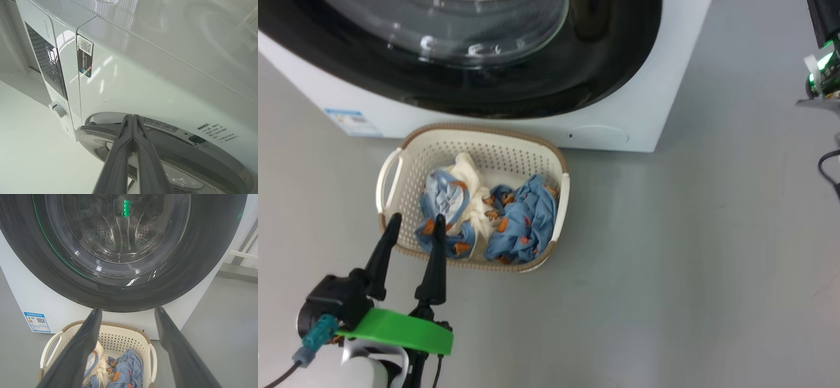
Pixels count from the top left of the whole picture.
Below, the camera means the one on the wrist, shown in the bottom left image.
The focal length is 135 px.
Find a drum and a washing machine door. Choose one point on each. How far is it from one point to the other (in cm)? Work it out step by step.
Drum: pixel (121, 238), depth ≈ 35.3 cm
Washing machine door: pixel (121, 298), depth ≈ 37.0 cm
Difference in the image plane ≈ 15.9 cm
Depth difference = 37.0 - 35.3 = 1.7 cm
Total distance = √(difference in the image plane² + depth difference²) = √(15.9² + 1.7²) = 16.0 cm
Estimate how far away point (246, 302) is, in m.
0.970
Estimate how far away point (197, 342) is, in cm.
62.0
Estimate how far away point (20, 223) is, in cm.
25.7
